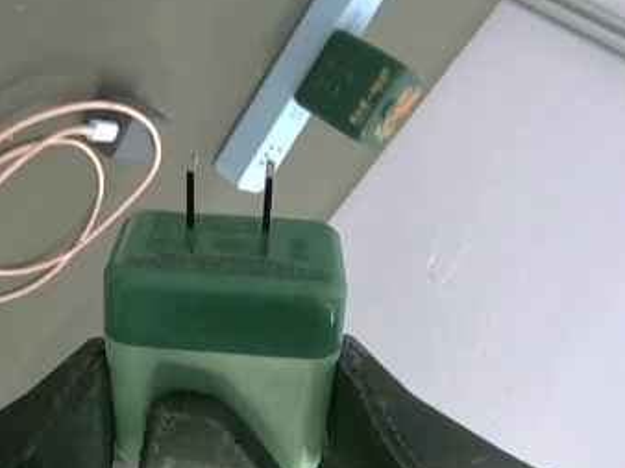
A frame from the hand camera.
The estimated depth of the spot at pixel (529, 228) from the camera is 84.0 centimeters.
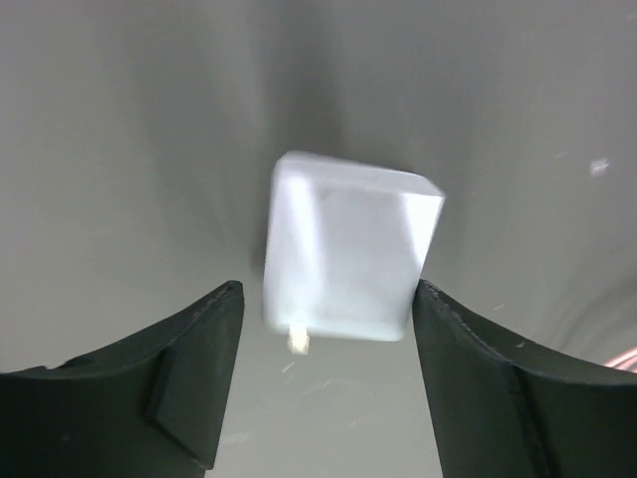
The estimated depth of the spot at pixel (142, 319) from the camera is 16.9 centimeters.
